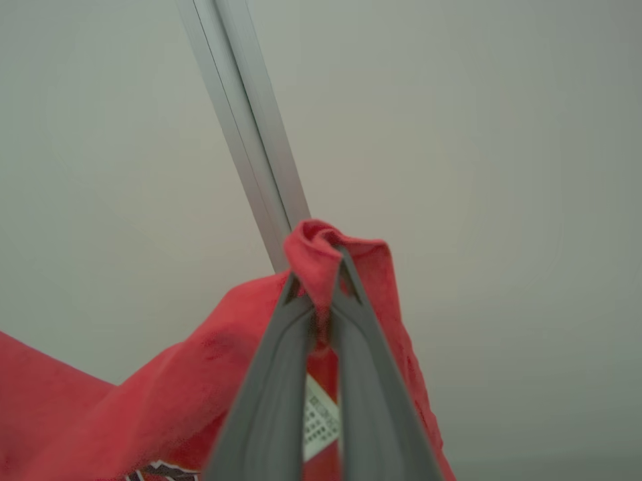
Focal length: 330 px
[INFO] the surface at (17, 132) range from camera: 0.422 m.
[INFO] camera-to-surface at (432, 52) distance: 0.307 m.
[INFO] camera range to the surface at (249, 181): 0.389 m.
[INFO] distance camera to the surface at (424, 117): 0.329 m.
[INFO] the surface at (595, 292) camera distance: 0.362 m.
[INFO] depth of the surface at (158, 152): 0.392 m.
